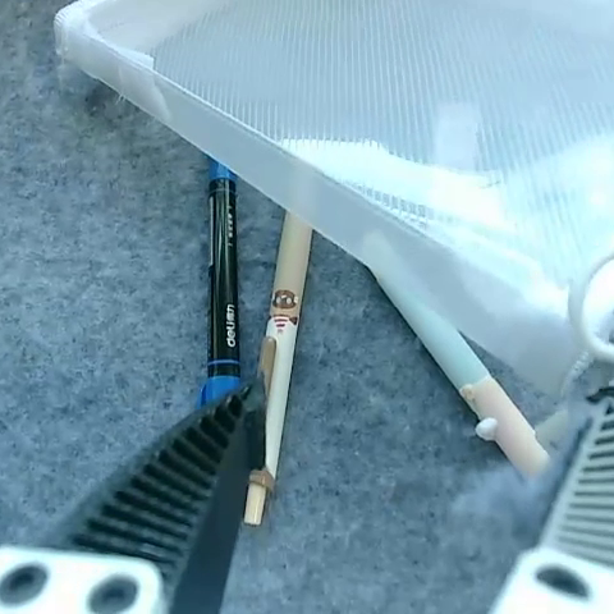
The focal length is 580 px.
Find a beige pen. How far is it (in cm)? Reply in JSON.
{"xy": [294, 246], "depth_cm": 21.0}
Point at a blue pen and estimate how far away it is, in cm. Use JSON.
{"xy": [223, 267], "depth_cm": 20.8}
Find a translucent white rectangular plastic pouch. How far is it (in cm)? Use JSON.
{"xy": [476, 146], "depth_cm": 20.5}
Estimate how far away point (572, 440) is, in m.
0.100
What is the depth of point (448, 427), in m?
0.196
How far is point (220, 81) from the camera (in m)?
0.230
